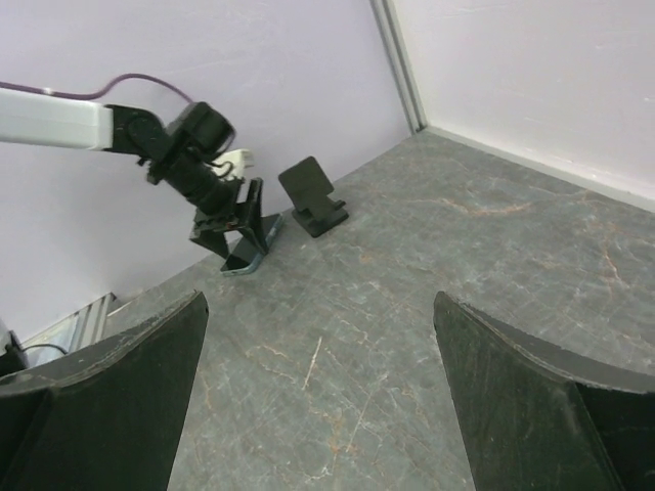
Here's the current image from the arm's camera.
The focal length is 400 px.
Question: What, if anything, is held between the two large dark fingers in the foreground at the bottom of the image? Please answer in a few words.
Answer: Nothing; they are empty.

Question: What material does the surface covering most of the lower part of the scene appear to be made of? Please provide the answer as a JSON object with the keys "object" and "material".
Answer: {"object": "grey surface", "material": "marble or marble-patterned material"}

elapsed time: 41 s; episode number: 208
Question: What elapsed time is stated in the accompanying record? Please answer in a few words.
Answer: 41 seconds

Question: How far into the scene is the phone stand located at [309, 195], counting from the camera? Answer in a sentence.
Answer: In this image, the depth of the phone stand located at [309, 195] is roughly 628 mm.

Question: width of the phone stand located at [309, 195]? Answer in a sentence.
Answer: Side to side, the width of the phone stand located at [309, 195] is about 71 mm.

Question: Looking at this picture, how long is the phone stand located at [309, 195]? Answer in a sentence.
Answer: The object referred to as the phone stand located at [309, 195] is roughly 113 mm long.

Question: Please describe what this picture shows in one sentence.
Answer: Two large dark gripper fingers frame a grey, marble-patterned surface bordered by white walls, while another robotic arm with a black gripper reaches towards a flat, dark object beside a small black stand.

